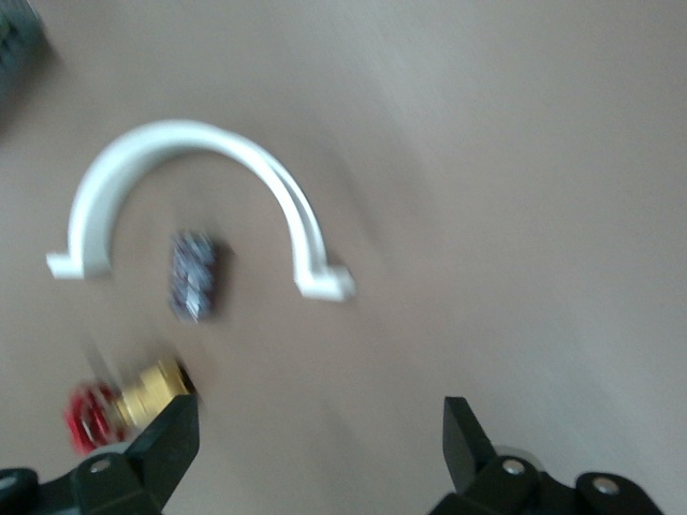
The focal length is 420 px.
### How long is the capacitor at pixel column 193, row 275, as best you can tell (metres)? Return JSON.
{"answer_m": 0.052}

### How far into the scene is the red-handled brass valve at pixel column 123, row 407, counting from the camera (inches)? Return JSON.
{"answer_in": 10.7}

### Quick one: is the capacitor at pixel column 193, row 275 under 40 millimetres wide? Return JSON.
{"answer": true}

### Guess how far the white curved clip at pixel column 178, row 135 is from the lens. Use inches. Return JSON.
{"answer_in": 9.6}

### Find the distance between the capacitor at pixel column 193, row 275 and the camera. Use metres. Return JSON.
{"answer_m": 0.247}

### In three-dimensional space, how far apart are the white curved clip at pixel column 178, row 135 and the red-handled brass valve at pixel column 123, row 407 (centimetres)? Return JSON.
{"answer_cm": 17.9}

